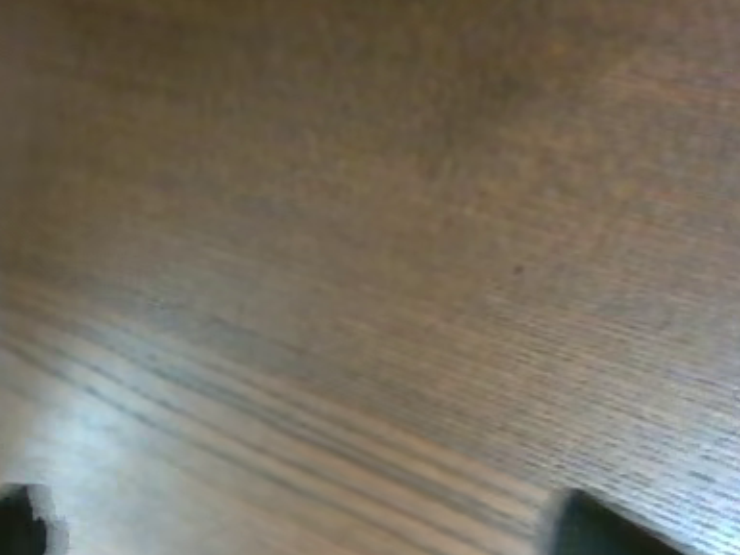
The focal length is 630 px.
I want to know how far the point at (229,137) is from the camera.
The point at (229,137) sits 18.3 cm from the camera.
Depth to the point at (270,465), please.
In this image, the depth of the point at (270,465) is roughly 20.4 cm.
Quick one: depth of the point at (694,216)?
From the viewpoint of this photo, the point at (694,216) is 15.3 cm away.
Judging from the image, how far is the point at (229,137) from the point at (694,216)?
distance from the point at (229,137) to the point at (694,216) is roughly 12.3 cm
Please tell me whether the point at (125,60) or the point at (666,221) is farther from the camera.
Between the point at (125,60) and the point at (666,221), the greater distance from the camera belongs to the point at (125,60).
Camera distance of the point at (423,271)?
The point at (423,271) sits 17.5 cm from the camera.
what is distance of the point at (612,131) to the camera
The image puts the point at (612,131) at a depth of 15.4 cm.
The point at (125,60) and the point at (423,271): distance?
The 3D distance between the point at (125,60) and the point at (423,271) comes to 11.3 cm.
